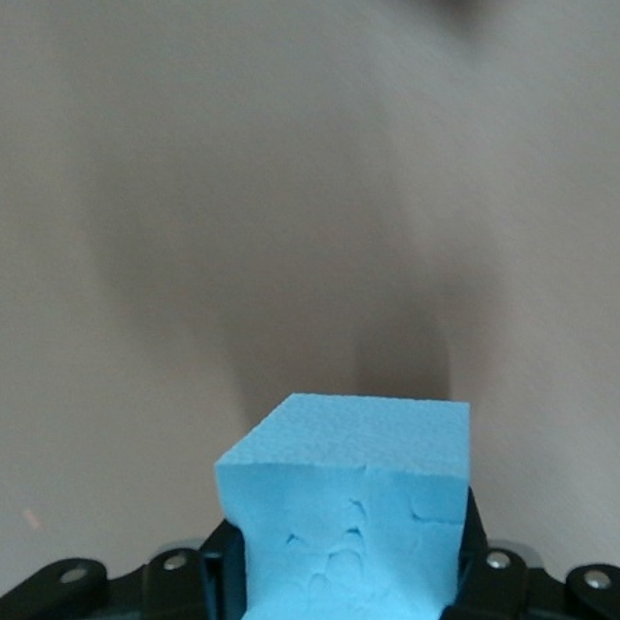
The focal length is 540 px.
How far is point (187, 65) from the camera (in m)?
0.186
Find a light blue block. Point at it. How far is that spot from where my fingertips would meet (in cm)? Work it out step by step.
Where the fingertips would meet: at (358, 532), depth ≈ 16.4 cm
Light blue block: at (342, 490), depth ≈ 12.5 cm
Ahead = object depth - fingertip depth = 12.5 - 16.4 = -3.9 cm
Right of the fingertips ≈ -0.1 cm
Down from the fingertips ≈ -2.5 cm
Straight-line distance = √(ahead² + right² + down²) = √((-3.9)² + (-0.1)² + (-2.5)²) = 4.6 cm
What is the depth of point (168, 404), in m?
0.206
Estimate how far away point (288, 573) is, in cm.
13.0
